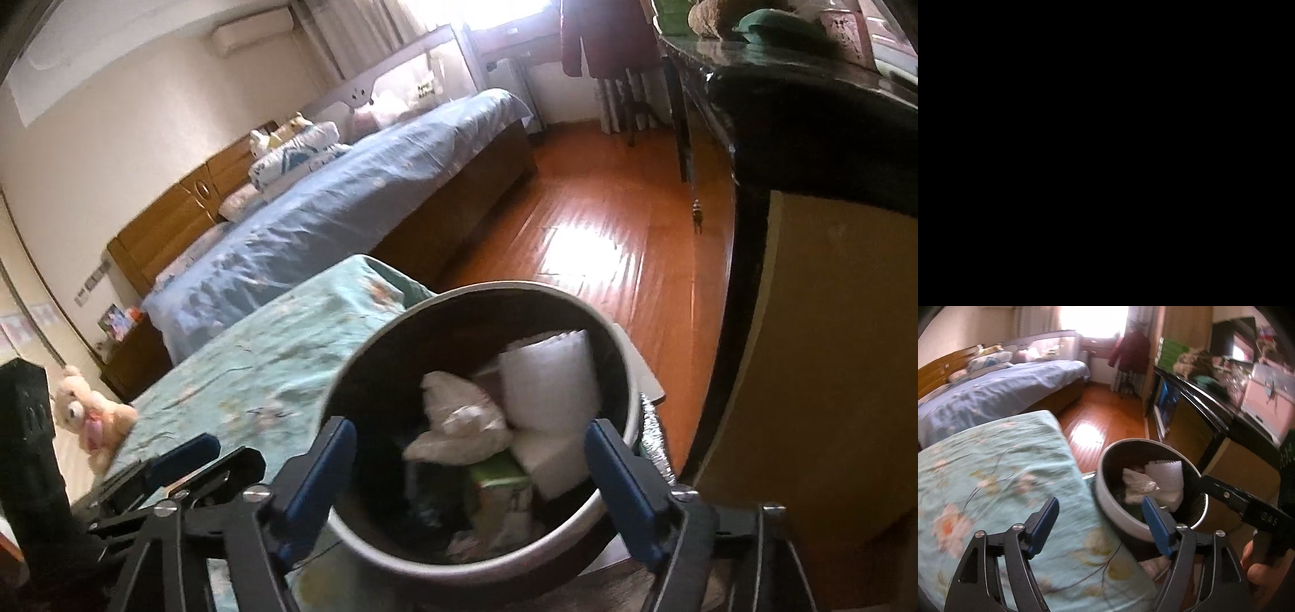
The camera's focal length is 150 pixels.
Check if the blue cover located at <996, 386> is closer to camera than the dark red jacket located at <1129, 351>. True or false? True
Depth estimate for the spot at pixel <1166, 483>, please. About 0.238 m
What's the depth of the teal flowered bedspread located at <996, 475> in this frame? About 0.209 m
